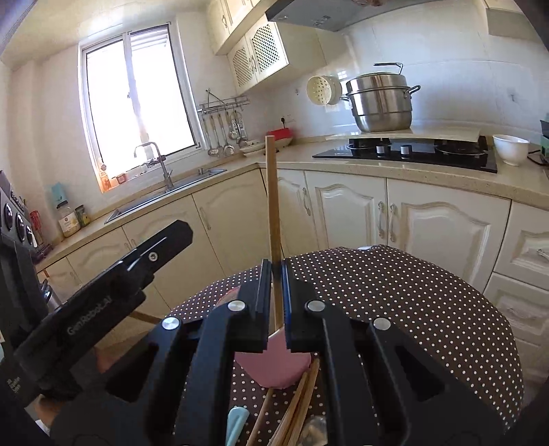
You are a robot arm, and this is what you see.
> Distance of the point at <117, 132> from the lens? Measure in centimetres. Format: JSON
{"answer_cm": 122.8}
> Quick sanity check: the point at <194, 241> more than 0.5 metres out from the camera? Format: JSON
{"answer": true}
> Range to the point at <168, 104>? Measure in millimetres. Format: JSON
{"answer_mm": 1424}
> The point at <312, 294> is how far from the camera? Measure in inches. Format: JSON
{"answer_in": 3.5}
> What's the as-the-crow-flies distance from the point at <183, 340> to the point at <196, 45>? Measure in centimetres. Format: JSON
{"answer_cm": 201.7}
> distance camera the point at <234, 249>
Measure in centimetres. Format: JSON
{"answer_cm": 124.4}
